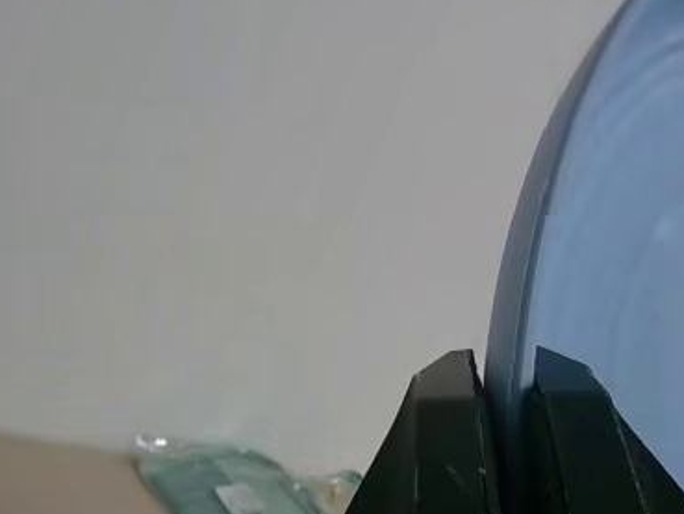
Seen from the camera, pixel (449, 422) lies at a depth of 7 centimetres.
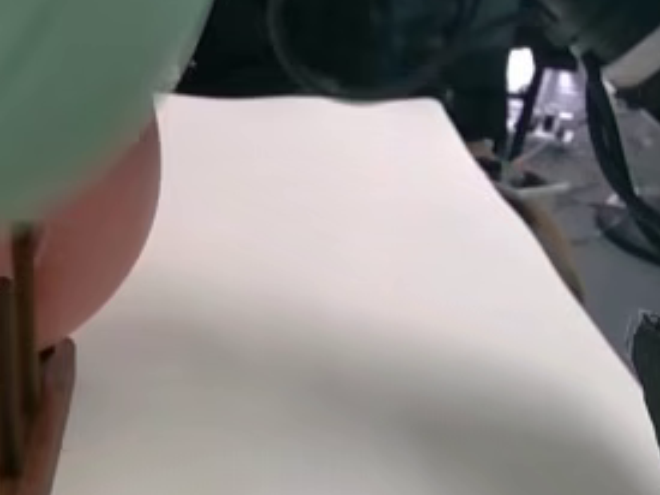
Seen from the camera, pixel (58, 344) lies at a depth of 39 centimetres.
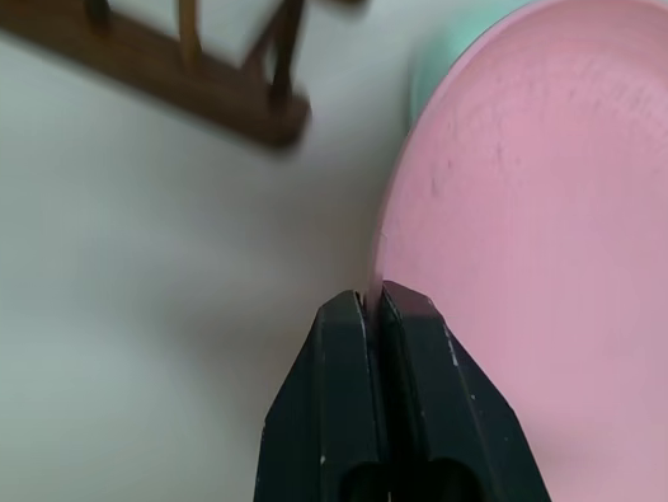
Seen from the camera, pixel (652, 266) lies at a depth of 16 centimetres.
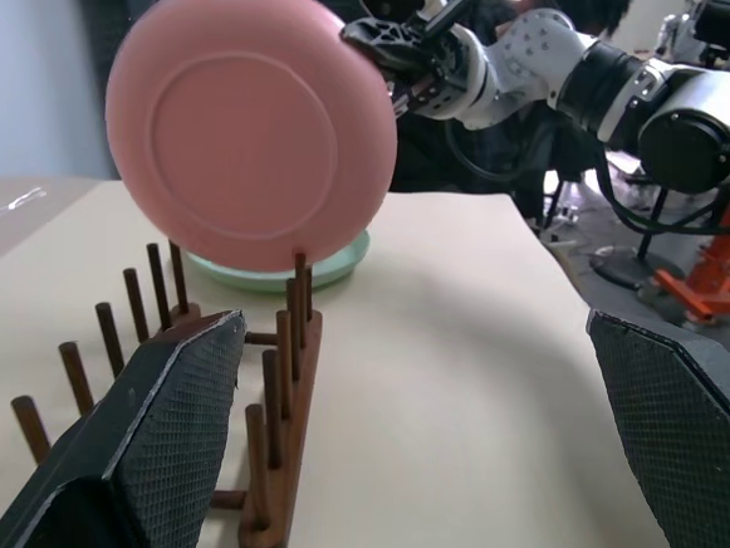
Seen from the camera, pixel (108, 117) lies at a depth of 31 centimetres.
